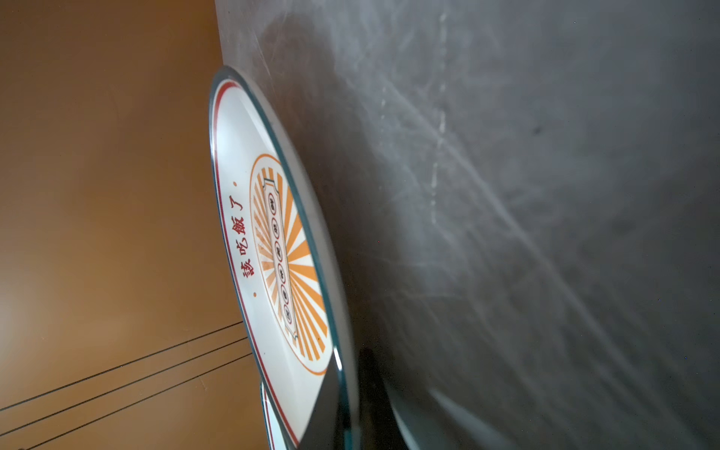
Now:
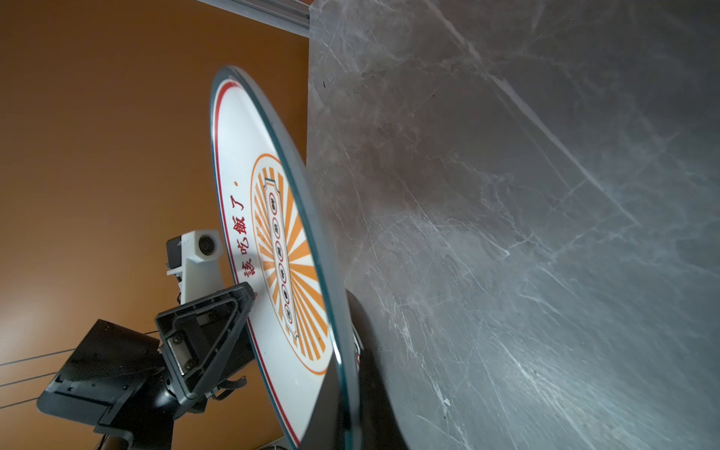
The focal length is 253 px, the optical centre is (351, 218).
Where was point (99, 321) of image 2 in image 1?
moved
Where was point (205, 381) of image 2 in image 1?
moved
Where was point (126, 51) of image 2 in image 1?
out of view
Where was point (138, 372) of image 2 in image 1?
moved
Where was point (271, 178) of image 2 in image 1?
moved
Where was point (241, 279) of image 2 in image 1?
moved
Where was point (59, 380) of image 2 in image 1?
moved
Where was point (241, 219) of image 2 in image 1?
moved
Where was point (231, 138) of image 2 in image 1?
moved
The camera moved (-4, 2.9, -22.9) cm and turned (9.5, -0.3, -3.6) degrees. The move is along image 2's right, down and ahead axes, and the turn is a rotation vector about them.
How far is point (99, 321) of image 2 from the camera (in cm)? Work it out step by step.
Match in image 1: it moved, so can't triangulate
Depth by eye ≈ 23.6 cm
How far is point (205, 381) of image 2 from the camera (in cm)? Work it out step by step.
Match in image 1: it moved, so can't triangulate
Depth by eye ≈ 18.2 cm
